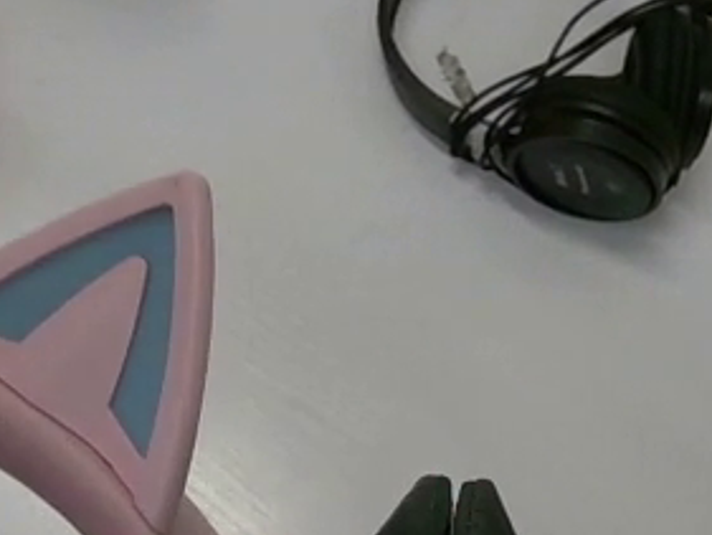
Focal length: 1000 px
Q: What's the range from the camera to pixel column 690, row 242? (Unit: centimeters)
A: 44.3 centimeters
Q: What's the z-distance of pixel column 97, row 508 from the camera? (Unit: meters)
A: 0.146 meters
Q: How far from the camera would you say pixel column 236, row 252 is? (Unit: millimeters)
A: 429 millimeters
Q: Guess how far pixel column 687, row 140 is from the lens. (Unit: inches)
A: 16.1 inches
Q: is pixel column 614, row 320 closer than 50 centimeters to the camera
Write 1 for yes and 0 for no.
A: 1
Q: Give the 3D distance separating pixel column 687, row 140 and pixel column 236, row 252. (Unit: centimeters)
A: 19.4 centimeters
